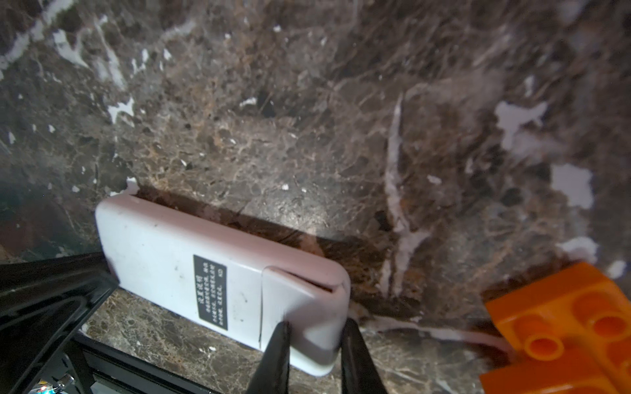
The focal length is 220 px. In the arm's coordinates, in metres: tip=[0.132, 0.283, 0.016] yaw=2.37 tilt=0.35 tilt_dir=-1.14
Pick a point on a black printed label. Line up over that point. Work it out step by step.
Black printed label: pixel (209, 291)
Spot straight below the gripper: (310, 331)
Offset right in the picture ≈ -0.046 m
Offset up in the picture ≈ 0.011 m
Picture right, in the arm's axes = (cos(yaw), sin(yaw)) = (cos(2.37), sin(2.37)) = (-0.717, 0.697)
Picture up, in the arm's axes = (-sin(yaw), cos(yaw)) = (-0.697, -0.717)
Move = offset right × picture right + offset up × picture up = -0.046 × (-0.717, 0.697) + 0.011 × (-0.697, -0.717) = (0.025, -0.040) m
Target = tip + move = (0.132, 0.283) + (0.025, -0.040) = (0.157, 0.243) m
Length of the move = √(0.025² + (-0.040)²) = 0.047 m
Lined up before the move (within 0.02 m)? 0.047 ≥ 0.02, so no
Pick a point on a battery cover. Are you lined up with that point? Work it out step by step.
Battery cover: pixel (300, 304)
Spot straight below the gripper: (310, 331)
Offset right in the picture ≈ -0.003 m
Offset up in the picture ≈ 0.017 m
Picture right, in the arm's axes = (cos(yaw), sin(yaw)) = (cos(2.37), sin(2.37)) = (-0.717, 0.697)
Picture up, in the arm's axes = (-sin(yaw), cos(yaw)) = (-0.697, -0.717)
Move = offset right × picture right + offset up × picture up = -0.003 × (-0.717, 0.697) + 0.017 × (-0.697, -0.717) = (-0.010, -0.014) m
Target = tip + move = (0.132, 0.283) + (-0.010, -0.014) = (0.122, 0.269) m
Length of the move = √((-0.010)² + (-0.014)²) = 0.017 m
Lined up (within 0.02 m)? 0.017 < 0.02, so yes
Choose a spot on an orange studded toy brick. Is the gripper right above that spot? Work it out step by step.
Orange studded toy brick: pixel (563, 327)
Spot straight below the gripper: (310, 331)
Offset right in the picture ≈ 0.080 m
Offset up in the picture ≈ 0.024 m
Picture right, in the arm's axes = (cos(yaw), sin(yaw)) = (cos(2.37), sin(2.37)) = (-0.717, 0.697)
Picture up, in the arm's axes = (-sin(yaw), cos(yaw)) = (-0.697, -0.717)
Move = offset right × picture right + offset up × picture up = 0.080 × (-0.717, 0.697) + 0.024 × (-0.697, -0.717) = (-0.074, 0.039) m
Target = tip + move = (0.132, 0.283) + (-0.074, 0.039) = (0.058, 0.322) m
Length of the move = √((-0.074)² + 0.039²) = 0.084 m
Lined up (within 0.02 m)? 0.084 ≥ 0.02, so no
